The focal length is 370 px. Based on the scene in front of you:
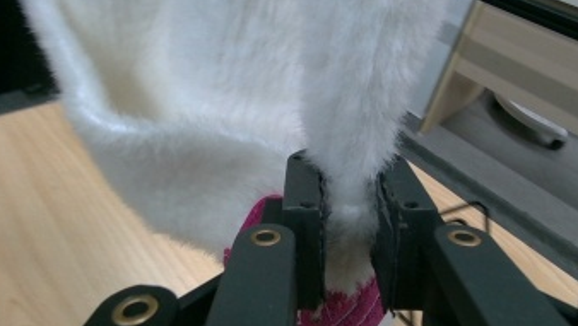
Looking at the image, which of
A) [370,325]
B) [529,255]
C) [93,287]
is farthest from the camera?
[529,255]

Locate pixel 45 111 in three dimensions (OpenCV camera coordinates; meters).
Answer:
(-0.338, -0.072, 0.534)

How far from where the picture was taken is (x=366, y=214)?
9.4cm

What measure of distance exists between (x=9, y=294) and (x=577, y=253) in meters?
1.528

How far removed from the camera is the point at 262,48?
0.165 metres

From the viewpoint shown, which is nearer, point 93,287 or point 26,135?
point 93,287

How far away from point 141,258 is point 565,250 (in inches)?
55.17

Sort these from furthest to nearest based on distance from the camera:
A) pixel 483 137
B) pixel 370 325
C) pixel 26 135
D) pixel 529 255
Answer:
pixel 483 137
pixel 26 135
pixel 529 255
pixel 370 325

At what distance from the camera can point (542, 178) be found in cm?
147.9

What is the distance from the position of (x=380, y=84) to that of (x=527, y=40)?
1.394 m

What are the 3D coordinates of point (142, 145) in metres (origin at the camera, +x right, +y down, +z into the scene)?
(-0.057, -0.007, 0.149)

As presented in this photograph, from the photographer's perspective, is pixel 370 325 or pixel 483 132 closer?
pixel 370 325

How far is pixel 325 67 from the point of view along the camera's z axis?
0.282ft

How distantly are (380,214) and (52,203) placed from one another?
1.432ft

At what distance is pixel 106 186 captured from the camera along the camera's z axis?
44.9 centimetres

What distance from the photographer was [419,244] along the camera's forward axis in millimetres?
76

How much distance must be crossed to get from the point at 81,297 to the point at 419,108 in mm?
1472

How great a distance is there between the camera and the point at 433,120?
160.8cm

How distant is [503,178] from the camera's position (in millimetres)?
1455

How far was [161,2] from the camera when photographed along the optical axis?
0.558 feet

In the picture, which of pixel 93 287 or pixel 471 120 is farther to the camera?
pixel 471 120

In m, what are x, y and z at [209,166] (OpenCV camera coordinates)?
(-0.032, 0.001, 0.151)

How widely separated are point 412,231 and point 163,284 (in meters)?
0.341
